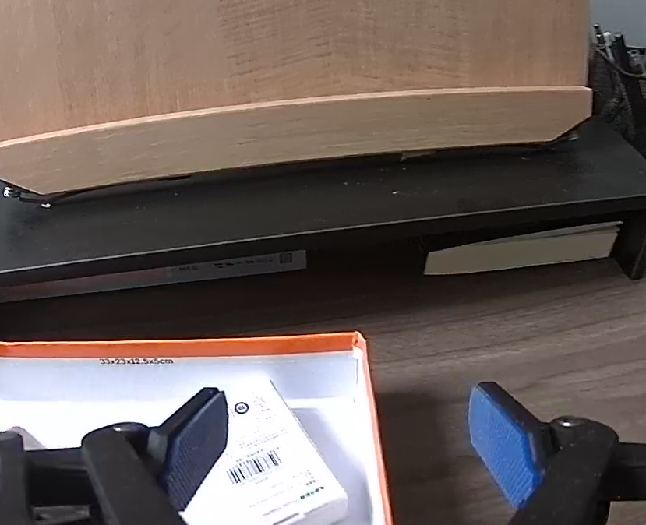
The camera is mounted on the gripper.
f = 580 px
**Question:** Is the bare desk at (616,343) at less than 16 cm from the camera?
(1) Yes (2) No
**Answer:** (2) No

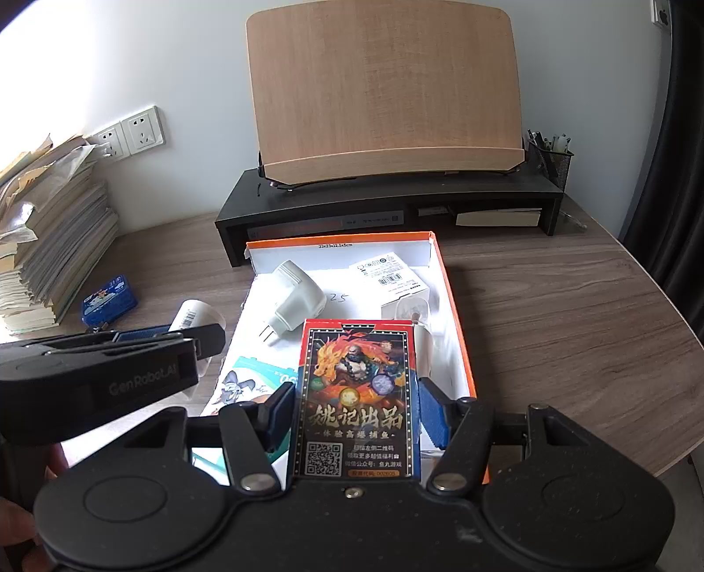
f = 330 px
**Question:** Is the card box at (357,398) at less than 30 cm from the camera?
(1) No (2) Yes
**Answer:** (2) Yes

